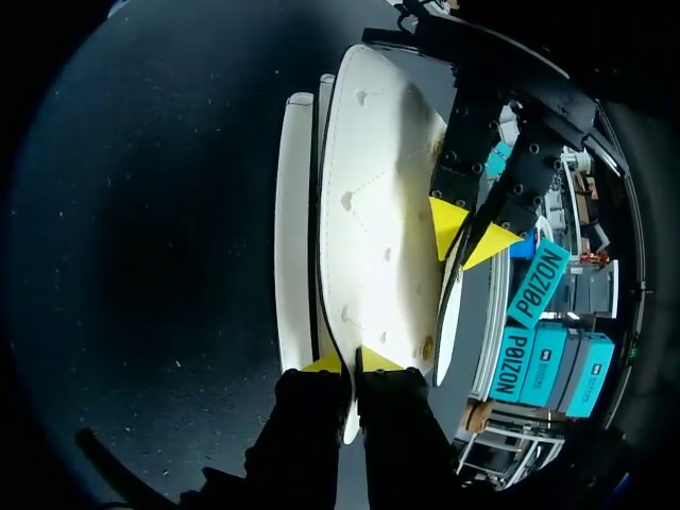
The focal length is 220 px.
| distance from camera to the bag located at (x=372, y=213) (centimeters) | 10.1 |
| distance from camera to the spot at (x=393, y=349) (centimeters) | 12.9 |
| distance from camera to the spot at (x=408, y=273) (centimeters) | 13.1 |
| distance from camera to the spot at (x=206, y=350) (centimeters) | 8.9 |
| distance from camera to the spot at (x=409, y=130) (centimeters) | 11.3 |
